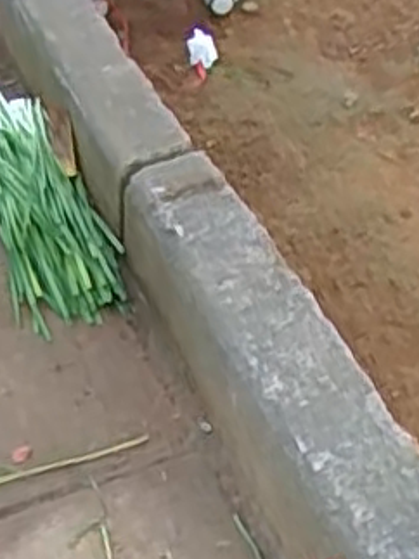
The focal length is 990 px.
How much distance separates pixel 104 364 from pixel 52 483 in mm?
140

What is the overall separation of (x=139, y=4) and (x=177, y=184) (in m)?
0.473

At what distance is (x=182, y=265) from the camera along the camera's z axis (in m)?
0.904

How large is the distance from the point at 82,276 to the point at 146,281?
2.96 inches

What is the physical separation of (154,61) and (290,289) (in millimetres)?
502

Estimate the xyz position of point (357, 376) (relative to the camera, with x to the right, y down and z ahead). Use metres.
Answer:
(0.118, 0.077, 0.810)

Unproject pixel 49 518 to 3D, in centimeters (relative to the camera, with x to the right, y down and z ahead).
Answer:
(-13.7, 20.3, 85.1)

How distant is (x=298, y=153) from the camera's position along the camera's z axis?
46.40 inches

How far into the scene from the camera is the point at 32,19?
1.148m

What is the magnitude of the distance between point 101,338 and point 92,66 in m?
0.307

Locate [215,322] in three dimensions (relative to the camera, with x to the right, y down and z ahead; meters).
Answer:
(0.005, 0.037, 0.856)

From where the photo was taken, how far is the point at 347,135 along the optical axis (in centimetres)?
121.1

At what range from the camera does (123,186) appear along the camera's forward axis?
989 mm

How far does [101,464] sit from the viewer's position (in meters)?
0.889

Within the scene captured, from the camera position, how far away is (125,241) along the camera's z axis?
100.7 cm

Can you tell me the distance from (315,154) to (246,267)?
34.0cm

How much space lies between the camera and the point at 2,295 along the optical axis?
3.302ft

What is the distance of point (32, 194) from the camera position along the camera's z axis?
1.067 metres
